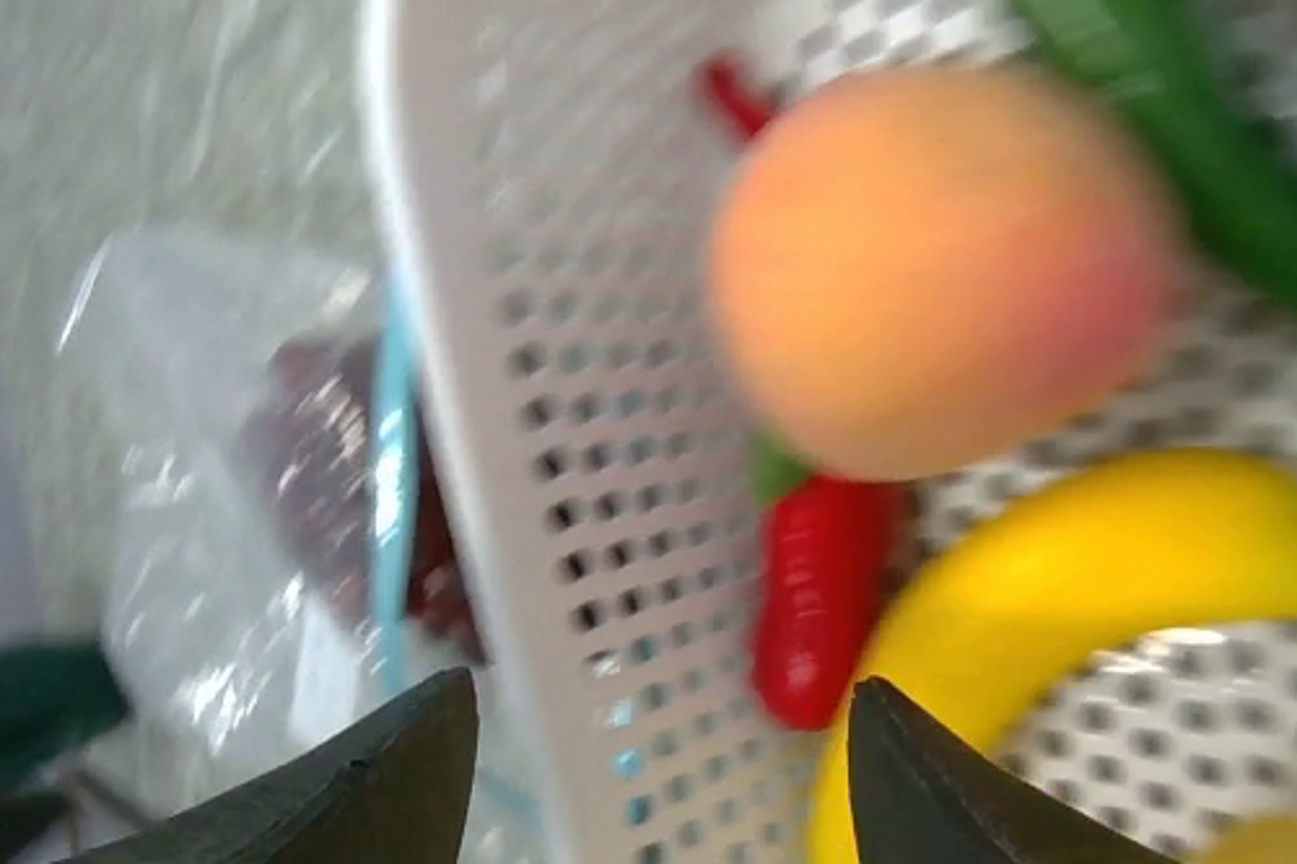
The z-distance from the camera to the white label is 17.7 in.
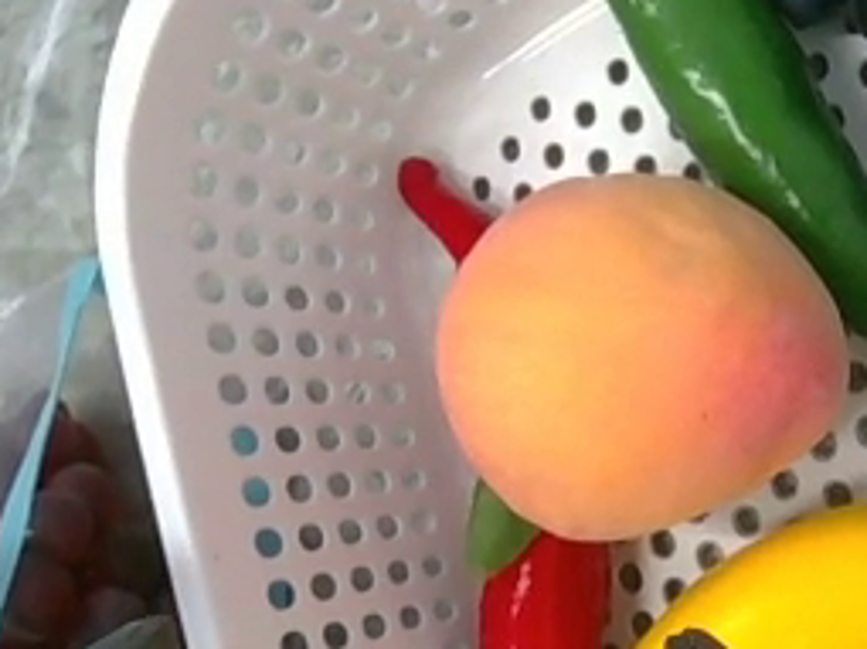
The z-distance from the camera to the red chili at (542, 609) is 11.8 in.
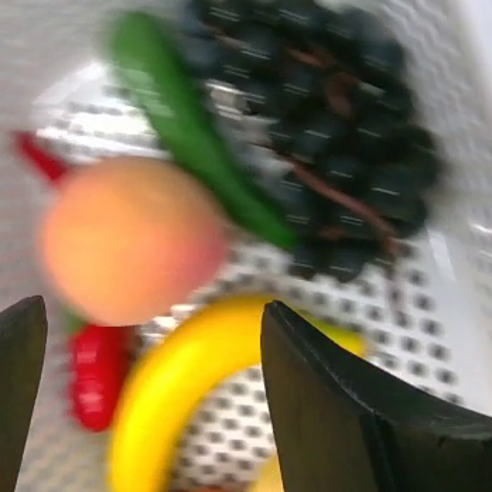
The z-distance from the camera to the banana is 9.7 in.
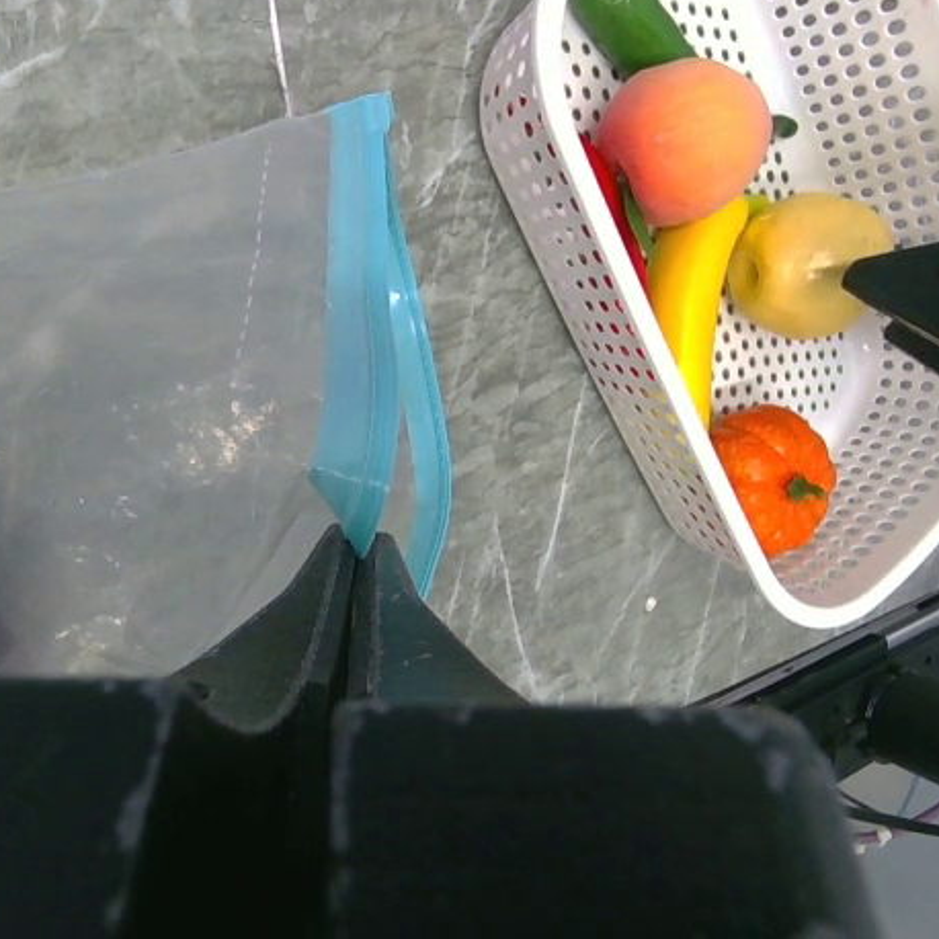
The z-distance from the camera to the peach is 13.1 in.
